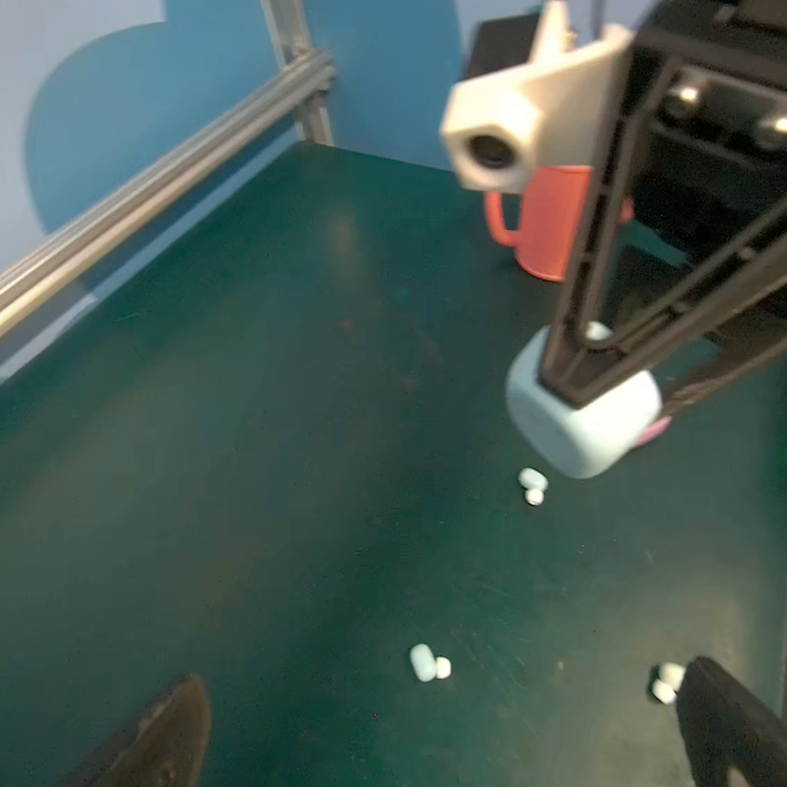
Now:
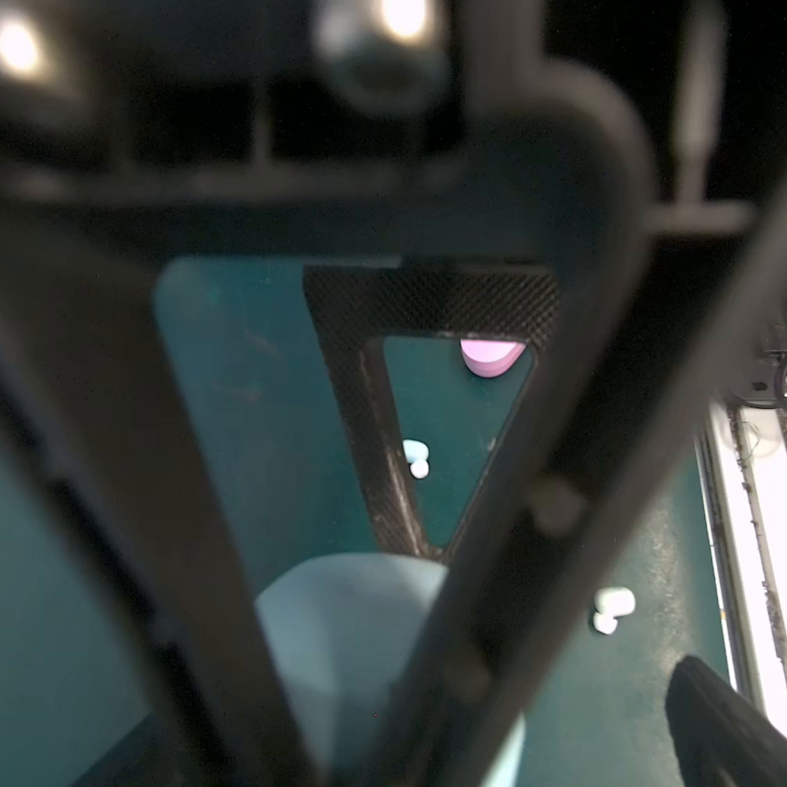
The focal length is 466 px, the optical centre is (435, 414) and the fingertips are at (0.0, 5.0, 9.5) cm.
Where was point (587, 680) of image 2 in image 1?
[629, 736]
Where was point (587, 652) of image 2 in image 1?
[638, 709]
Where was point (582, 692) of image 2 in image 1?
[622, 742]
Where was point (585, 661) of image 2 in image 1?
[633, 718]
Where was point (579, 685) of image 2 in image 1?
[622, 735]
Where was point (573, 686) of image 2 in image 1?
[616, 734]
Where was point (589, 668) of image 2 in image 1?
[634, 725]
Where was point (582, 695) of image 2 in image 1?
[622, 745]
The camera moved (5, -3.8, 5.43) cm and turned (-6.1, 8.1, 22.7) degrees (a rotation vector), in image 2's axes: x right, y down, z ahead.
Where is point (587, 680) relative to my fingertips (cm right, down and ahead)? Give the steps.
Match in image 1: (629, 736)
Lens distortion: small
Corrected for the turn = (629, 736) rotated by (6.1, -8.1, -22.7) degrees = (635, 578)
Parallax in y = 578 − 680 = -102 px
Pixels from centre = 578 − 414 = 164 px
Depth = (focal length × move down − pixels from centre × move ahead) / parallax = (466 × (-3.8) − 164 × 5.43) / (-102) = (-1770.8 − 890.52) / (-102) = -2661.32 / (-102) = 26.1 cm
Right of the camera ≈ 8.5 cm
Down from the camera ≈ 13.9 cm
Offset = (right, down, depth) − fingertips = (8.5, 13.9, 26.1) − (0.0, 5.0, 9.5) = (8.5, 8.9, 16.6) cm
Would the fingertips close on that exact spot? no
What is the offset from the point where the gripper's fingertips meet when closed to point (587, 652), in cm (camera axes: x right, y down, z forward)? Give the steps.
Match in image 1: (638, 709)
Lens distortion: small
Corrected for the turn = (638, 709) rotated by (6.1, -8.1, -22.7) degrees = (634, 553)
Parallax in y = 553 − 652 = -99 px
Pixels from centre = 553 − 414 = 139 px
Depth = (focal length × move down − pixels from centre × move ahead) / parallax = (466 × (-3.8) − 139 × 5.43) / (-99) = (-1770.8 − 754.77) / (-99) = -2525.57 / (-99) = 25.5 cm
Right of the camera ≈ 8.4 cm
Down from the camera ≈ 12.1 cm
Offset = (right, down, depth) − fingertips = (8.4, 12.1, 25.5) − (0.0, 5.0, 9.5) = (8.4, 7.1, 16.0) cm
Would the fingertips close on that exact spot? no
